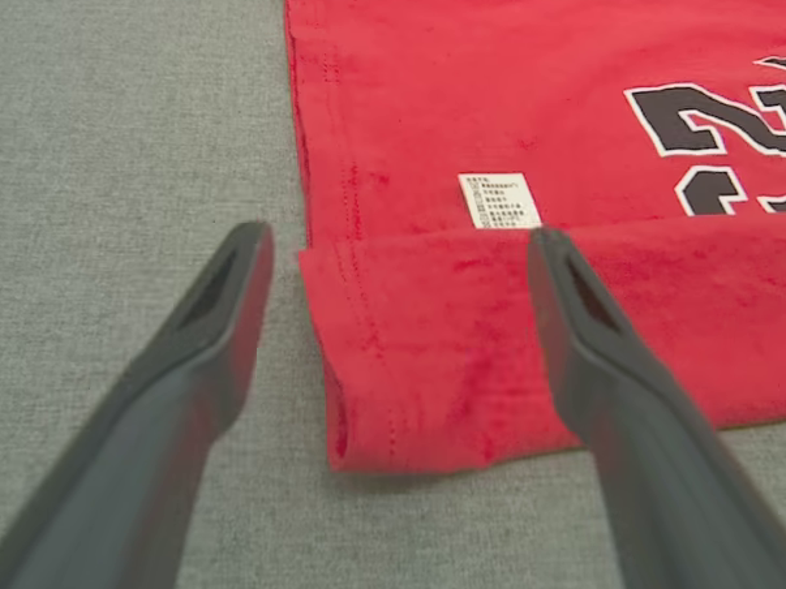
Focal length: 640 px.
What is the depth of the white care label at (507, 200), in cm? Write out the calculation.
True size ≈ 2.4 cm
Edge pixels: (466, 202), (533, 200)
Apparent size = √((533 - 466)² + (202 - 200)²) = 67 px
Depth = focal length · true size / apparent size = 640 · 2.4 / 67 = 22.9 cm
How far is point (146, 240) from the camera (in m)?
0.21
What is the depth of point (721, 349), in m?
0.20
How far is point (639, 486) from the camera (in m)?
0.07
